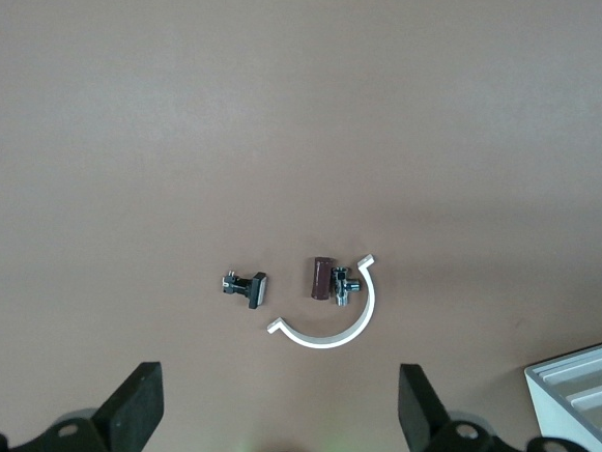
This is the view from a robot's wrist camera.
### The surface at <107, 199> is how far from the camera?
A) 61.1 centimetres
B) 126.2 centimetres
C) 260.9 centimetres
A

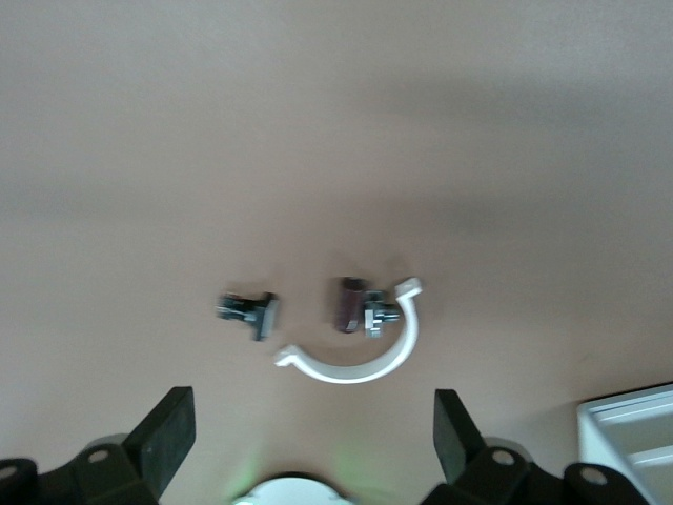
### The surface at <381, 419> is how far from the camera?
A) 39.3 centimetres
B) 58.1 centimetres
B

